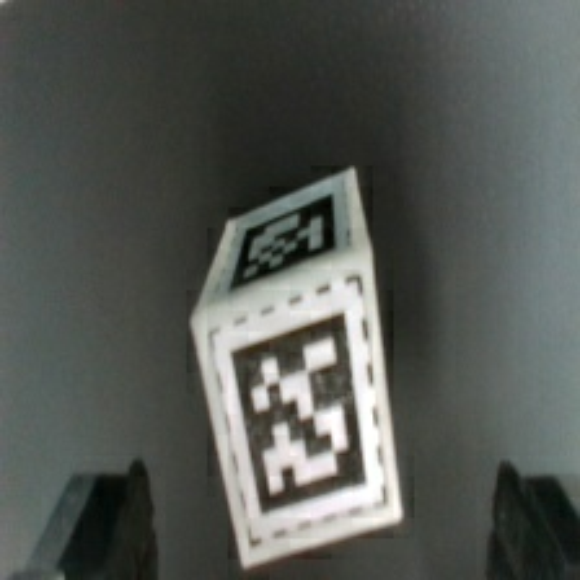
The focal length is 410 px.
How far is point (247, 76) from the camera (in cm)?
9.0
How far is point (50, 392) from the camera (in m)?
0.109
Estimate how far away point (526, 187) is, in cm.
9.2
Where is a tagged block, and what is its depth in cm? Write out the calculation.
Location: (286, 324)
Edges: (204, 388), (382, 351)
Span in pixels = sqrt((382 - 204)^2 + (388 - 351)^2) = 182 px
Physical span: about 3.1 cm
Distance from the camera = focal length * physical span / span in pixels = 410 * 3.1 / 182 = 7.0 cm
